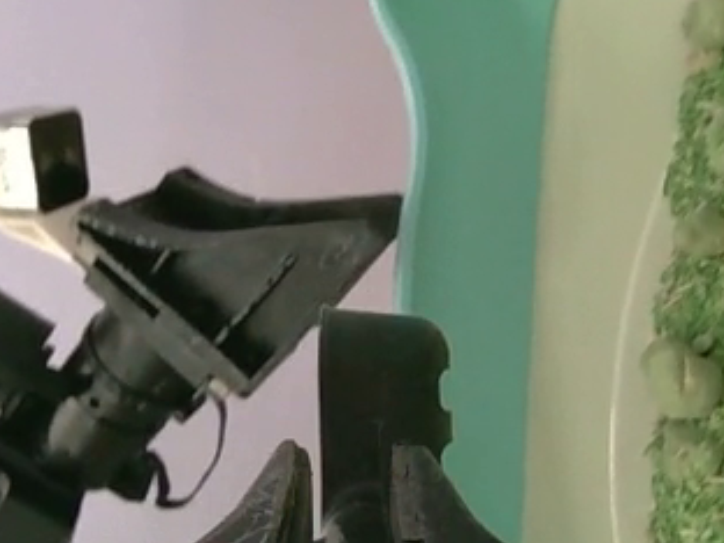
* **closest between the handle at 384,393 and the point at 203,293:** The handle at 384,393
* **the point at 423,54 range from camera:** 38.0 centimetres
* **which nearer the point at 507,235 or the point at 189,15:** The point at 507,235
